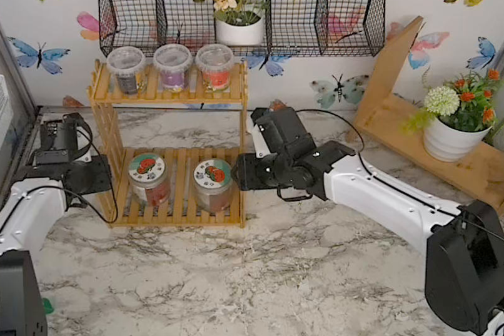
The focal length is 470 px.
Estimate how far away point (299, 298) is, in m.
0.913
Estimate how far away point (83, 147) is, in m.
0.799
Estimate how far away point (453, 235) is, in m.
0.547
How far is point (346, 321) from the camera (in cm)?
88.7
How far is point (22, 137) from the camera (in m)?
1.237
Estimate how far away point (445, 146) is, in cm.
98.2
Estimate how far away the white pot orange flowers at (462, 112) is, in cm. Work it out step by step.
Physical span ~ 14.0 cm
Endpoints: (438, 87), (487, 136)
Span in pixels = sqrt((487 - 438)**2 + (136 - 87)**2) = 69 px
Distance = focal length * physical span / span in pixels = 470 * 14.0 / 69 = 95.4 cm
